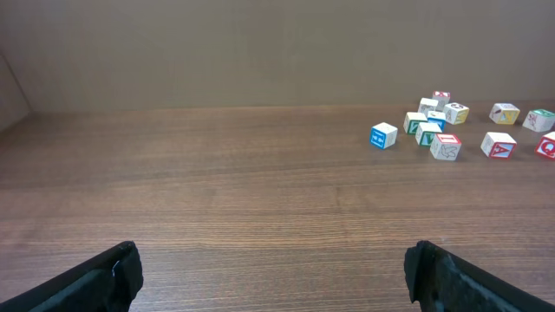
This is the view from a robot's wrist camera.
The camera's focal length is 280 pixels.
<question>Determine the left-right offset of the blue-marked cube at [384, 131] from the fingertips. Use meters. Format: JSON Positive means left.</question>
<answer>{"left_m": -0.173}</answer>
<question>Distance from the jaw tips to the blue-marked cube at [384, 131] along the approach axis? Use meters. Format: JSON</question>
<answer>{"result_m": 0.358}</answer>
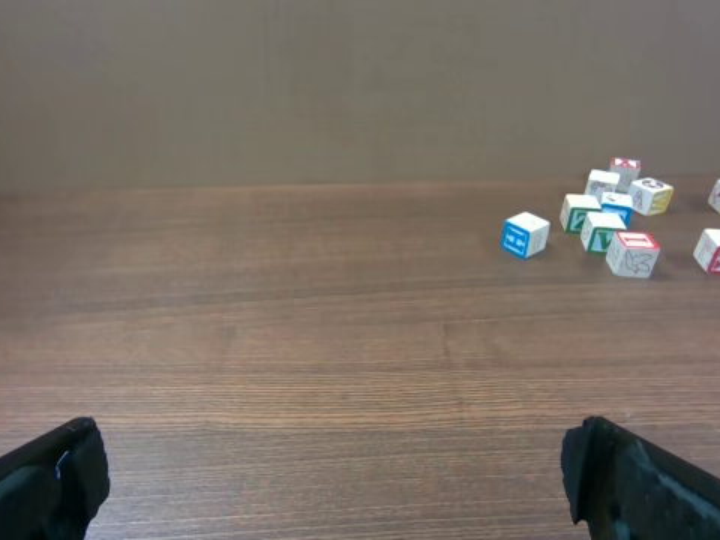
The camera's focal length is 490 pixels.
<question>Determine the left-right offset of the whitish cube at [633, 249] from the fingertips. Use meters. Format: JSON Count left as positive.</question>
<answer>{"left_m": -0.254}</answer>
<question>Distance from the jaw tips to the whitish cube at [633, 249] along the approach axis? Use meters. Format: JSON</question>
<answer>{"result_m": 0.318}</answer>
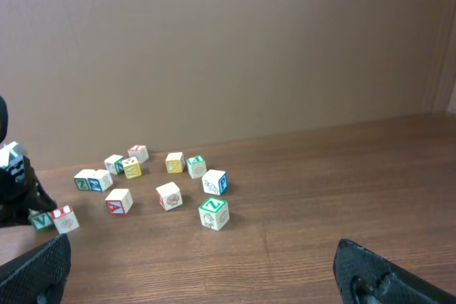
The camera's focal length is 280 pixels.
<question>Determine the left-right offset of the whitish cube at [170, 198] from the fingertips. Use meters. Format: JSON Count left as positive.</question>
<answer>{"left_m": 0.052}</answer>
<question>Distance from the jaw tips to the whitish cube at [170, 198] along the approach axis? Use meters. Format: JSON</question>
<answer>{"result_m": 0.286}</answer>
